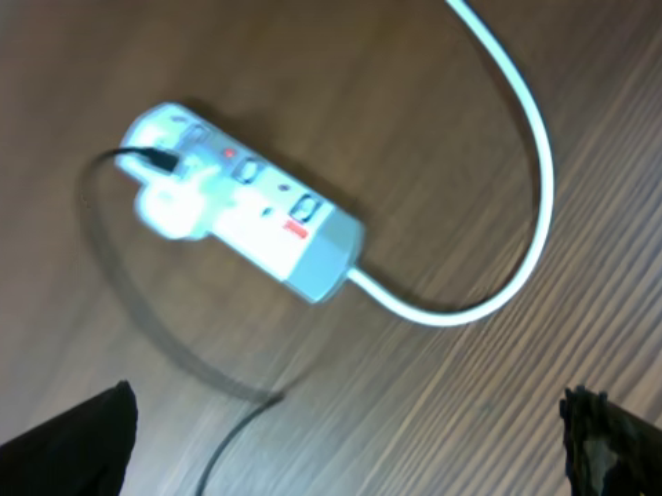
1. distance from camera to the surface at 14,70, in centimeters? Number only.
45.0
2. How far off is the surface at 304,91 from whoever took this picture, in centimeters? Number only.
35.9
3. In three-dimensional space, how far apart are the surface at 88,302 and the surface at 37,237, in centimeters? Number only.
8.5
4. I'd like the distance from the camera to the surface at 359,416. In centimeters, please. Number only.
32.9
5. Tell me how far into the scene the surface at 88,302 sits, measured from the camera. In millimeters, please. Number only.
407
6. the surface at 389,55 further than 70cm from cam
No
